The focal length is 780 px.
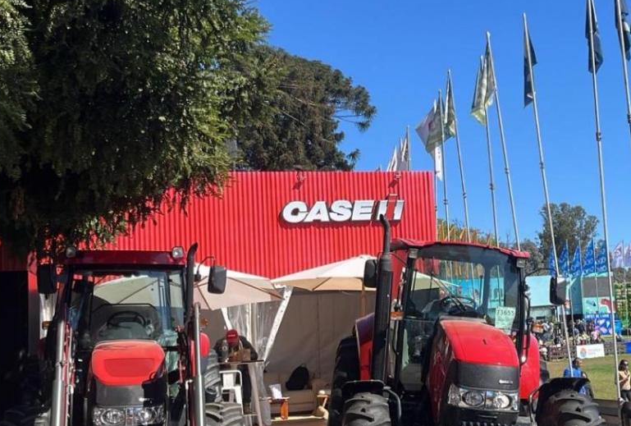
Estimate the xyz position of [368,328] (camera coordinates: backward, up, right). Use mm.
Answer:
(-8090, -1205, 547)

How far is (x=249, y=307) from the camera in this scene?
13639mm

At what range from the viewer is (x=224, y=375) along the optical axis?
9554mm

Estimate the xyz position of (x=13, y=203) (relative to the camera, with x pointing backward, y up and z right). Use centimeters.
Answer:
(-906, 10, -340)

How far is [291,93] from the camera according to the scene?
36.9 meters

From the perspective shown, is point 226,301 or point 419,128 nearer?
point 226,301

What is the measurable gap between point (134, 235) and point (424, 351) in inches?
319

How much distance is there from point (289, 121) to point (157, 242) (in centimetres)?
2328

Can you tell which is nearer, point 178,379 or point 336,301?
point 178,379

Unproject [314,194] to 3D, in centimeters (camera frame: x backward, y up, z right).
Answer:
(-1465, 33, -1)

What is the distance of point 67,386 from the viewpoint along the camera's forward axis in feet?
19.6

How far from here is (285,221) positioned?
572 inches

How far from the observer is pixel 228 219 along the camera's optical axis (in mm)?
14332

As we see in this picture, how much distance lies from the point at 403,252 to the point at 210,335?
682 centimetres

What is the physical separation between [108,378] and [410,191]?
31.1ft

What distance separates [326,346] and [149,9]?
8.75 metres

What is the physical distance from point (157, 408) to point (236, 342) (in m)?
5.60

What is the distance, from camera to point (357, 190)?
14812 mm

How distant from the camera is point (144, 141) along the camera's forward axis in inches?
300

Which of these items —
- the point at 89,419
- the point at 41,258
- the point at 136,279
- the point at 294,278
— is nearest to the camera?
the point at 89,419

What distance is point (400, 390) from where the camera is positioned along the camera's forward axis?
23.0 feet

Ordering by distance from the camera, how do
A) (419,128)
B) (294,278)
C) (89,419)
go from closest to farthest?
(89,419) < (294,278) < (419,128)

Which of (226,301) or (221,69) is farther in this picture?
(226,301)
